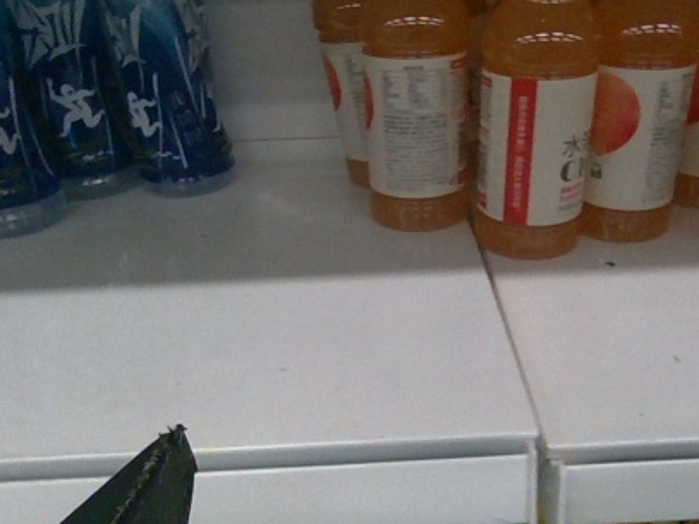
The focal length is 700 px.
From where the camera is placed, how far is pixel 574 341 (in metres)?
0.328

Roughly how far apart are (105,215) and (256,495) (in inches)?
11.01

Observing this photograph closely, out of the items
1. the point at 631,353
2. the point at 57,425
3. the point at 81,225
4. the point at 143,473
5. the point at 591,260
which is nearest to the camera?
the point at 143,473

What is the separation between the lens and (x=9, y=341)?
1.159 feet

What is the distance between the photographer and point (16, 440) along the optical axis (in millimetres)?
281

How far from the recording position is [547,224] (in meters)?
0.385

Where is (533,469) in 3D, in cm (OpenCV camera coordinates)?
(7.2, 8.1, 26.1)

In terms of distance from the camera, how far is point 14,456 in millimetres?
272

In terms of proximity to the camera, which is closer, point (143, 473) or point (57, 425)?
point (143, 473)

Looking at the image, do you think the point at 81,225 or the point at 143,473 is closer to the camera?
the point at 143,473

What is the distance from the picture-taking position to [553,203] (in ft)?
1.241

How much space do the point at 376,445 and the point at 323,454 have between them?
0.069ft

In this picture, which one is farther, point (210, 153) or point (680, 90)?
point (210, 153)

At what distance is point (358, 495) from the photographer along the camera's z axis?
0.882 feet

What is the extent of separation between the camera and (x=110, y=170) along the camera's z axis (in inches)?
20.08

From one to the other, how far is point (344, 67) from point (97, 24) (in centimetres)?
16.6

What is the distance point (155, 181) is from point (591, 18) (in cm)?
30.8

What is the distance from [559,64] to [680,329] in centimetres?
14.5

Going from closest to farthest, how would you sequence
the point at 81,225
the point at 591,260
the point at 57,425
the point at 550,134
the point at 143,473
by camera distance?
1. the point at 143,473
2. the point at 57,425
3. the point at 550,134
4. the point at 591,260
5. the point at 81,225

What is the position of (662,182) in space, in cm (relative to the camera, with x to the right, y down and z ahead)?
(18.1, -4.6, 39.0)

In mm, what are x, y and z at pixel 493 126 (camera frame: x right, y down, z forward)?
(78, -73, 373)

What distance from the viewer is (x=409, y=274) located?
387mm

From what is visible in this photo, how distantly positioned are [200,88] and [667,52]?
0.295 m
